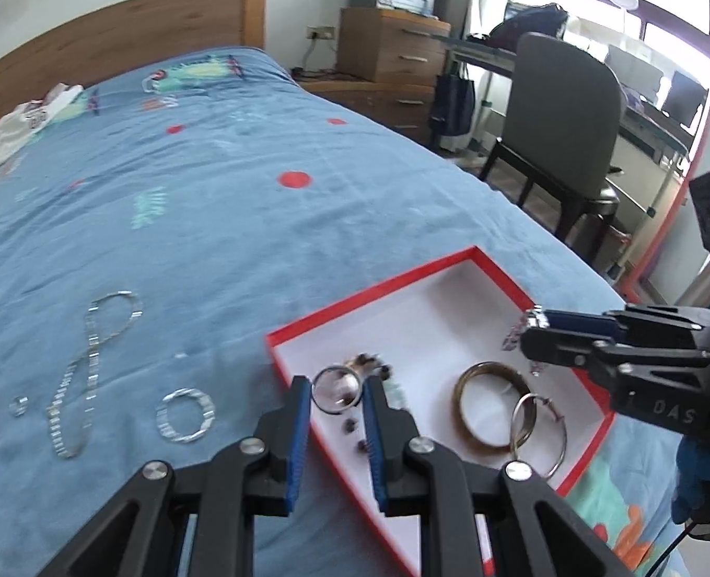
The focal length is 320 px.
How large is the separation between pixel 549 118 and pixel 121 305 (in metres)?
1.09

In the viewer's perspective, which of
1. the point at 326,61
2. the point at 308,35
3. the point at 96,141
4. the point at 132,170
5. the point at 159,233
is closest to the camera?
the point at 159,233

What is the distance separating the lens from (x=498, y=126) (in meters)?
1.53

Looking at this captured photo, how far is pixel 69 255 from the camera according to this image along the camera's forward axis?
0.27m

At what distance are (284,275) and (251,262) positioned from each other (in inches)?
1.48

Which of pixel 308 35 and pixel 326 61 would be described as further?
pixel 326 61

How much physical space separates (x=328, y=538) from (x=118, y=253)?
1.098 feet

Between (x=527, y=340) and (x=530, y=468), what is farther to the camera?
(x=527, y=340)

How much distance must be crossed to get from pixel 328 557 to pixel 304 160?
48.2cm

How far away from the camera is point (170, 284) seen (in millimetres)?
260

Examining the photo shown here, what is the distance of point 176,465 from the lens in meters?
0.16

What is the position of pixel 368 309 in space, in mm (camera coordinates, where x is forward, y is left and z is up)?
(250, -11, -16)

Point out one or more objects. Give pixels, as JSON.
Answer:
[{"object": "small silver ring", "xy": [337, 391]}]

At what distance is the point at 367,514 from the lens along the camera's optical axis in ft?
0.47

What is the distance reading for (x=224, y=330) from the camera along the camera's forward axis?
23.4cm

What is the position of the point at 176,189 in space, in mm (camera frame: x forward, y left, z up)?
(379, 244, 140)

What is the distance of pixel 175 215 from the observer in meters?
0.34

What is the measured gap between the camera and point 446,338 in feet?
0.84
